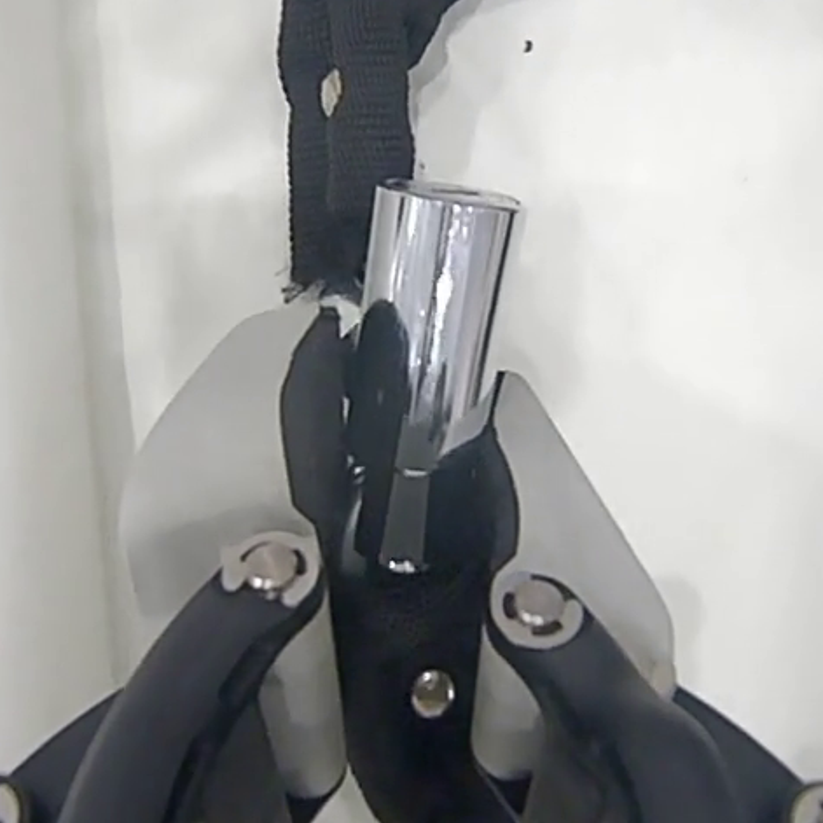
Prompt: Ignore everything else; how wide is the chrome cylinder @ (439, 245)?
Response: around 1.7 centimeters

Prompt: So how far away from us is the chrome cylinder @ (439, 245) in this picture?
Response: around 10.5 centimeters

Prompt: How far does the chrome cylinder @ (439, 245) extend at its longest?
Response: around 4.9 centimeters

